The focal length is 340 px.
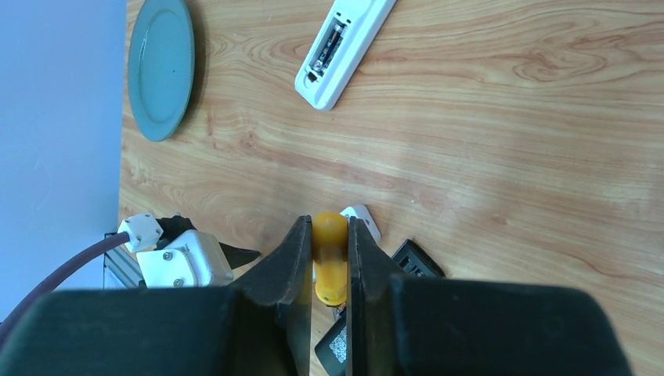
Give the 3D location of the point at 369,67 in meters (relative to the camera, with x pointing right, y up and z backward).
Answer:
(0.034, 0.100, -0.283)

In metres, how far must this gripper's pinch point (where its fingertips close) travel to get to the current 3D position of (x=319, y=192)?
0.18

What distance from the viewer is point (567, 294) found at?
3.4 cm

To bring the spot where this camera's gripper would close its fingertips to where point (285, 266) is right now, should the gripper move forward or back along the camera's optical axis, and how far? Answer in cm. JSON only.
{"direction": "back", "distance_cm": 5.9}

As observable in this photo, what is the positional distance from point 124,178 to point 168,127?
25.2cm

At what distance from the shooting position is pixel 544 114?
0.20m

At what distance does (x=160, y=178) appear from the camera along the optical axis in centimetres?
55.2

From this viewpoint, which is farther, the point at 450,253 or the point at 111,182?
the point at 111,182

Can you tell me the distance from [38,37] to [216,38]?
1.273 feet

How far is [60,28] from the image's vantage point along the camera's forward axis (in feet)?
1.93

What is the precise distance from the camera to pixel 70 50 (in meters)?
0.60

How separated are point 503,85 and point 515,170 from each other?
0.06m

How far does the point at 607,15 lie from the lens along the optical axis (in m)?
0.18

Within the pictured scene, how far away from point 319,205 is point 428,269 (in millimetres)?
122

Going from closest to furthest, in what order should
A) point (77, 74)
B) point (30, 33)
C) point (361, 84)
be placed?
point (361, 84)
point (30, 33)
point (77, 74)

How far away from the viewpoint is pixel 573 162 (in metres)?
0.20

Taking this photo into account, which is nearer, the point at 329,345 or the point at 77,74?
the point at 329,345

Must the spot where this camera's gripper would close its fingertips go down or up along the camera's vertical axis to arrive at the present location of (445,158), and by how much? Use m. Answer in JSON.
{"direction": "up", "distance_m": 0.038}

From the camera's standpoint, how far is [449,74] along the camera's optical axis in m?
0.24

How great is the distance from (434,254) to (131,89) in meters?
0.56

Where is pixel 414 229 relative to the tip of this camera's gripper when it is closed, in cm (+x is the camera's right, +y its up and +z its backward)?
(7.3, -1.5, -11.3)

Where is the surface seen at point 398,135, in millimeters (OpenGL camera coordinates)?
(56, 41, -267)

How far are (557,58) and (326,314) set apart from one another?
274 millimetres

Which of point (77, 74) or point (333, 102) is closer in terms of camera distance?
point (333, 102)

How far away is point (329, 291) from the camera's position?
153 mm

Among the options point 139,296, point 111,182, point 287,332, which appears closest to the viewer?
point 139,296

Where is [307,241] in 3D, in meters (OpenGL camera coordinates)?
(-0.007, -0.018, -0.112)
